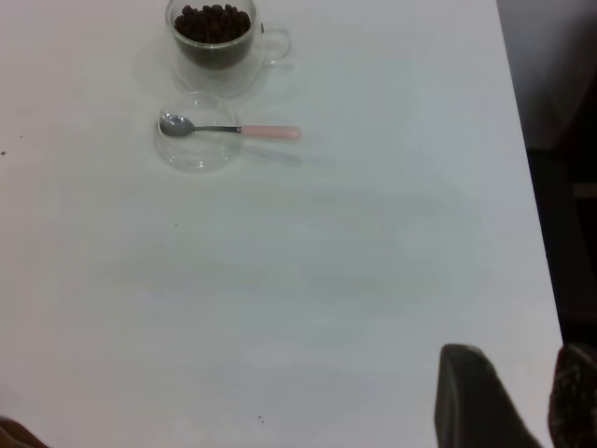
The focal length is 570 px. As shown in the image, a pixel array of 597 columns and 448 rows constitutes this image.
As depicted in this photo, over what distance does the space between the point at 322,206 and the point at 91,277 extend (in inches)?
8.30

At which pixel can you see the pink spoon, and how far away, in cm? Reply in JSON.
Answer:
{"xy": [270, 133], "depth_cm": 55.3}

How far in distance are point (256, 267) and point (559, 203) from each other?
453 millimetres

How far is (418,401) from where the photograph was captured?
17.67 inches

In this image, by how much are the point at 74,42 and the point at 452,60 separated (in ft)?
1.32

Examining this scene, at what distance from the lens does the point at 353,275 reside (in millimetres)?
496

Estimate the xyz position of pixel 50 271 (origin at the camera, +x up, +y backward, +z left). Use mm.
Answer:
(-35, -481, 204)

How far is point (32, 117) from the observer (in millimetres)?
549

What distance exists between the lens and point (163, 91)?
1.887 ft

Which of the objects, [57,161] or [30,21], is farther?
[30,21]

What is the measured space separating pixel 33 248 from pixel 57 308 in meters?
0.06

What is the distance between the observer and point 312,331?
0.47 m

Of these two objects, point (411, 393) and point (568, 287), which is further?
point (568, 287)

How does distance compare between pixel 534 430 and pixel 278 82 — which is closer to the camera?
pixel 534 430

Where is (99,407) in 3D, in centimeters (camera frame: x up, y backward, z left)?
(-13.5, -43.4, 14.7)

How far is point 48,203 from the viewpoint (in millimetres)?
509

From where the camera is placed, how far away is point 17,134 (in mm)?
539

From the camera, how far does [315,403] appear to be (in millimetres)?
444
